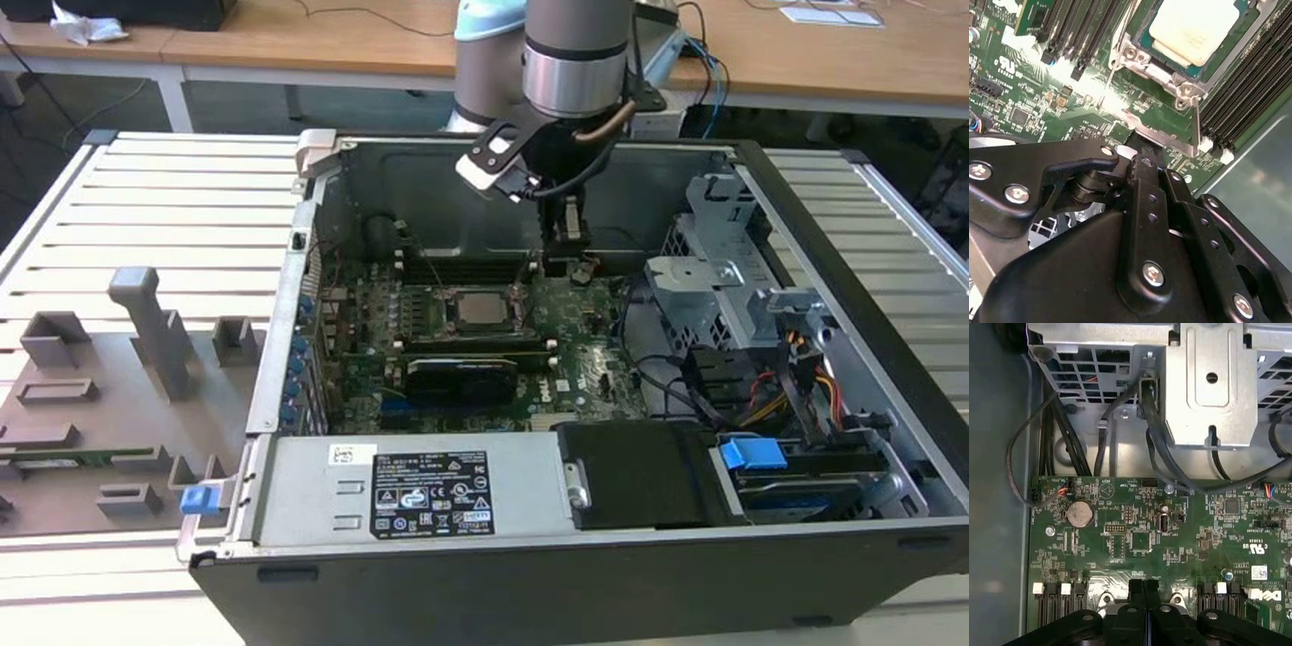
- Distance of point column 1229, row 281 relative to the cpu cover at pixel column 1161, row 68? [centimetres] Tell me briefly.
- About 14.2 centimetres.
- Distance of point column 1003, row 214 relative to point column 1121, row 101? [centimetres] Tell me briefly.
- About 14.7 centimetres.
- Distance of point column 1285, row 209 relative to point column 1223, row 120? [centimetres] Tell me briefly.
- About 7.6 centimetres.
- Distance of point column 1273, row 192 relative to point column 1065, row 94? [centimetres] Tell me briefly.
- About 15.7 centimetres.
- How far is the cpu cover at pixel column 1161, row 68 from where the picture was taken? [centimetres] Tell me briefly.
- Somewhere near 17.8 centimetres.
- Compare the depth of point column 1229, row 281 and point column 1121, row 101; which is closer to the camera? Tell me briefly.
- Point column 1229, row 281, I think.
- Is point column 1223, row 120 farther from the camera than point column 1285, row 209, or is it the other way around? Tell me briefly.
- Point column 1223, row 120 sits farther back.
